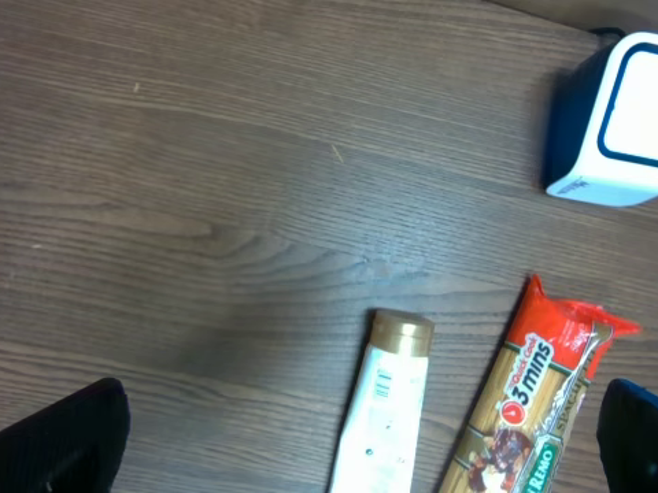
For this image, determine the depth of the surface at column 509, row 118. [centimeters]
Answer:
39.7
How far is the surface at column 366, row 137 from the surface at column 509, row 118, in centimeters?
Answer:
13.4
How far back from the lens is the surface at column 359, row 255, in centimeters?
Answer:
38.2
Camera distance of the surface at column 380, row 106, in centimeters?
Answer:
38.9
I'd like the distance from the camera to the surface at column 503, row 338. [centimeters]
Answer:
38.7
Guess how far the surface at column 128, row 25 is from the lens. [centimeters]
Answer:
37.8
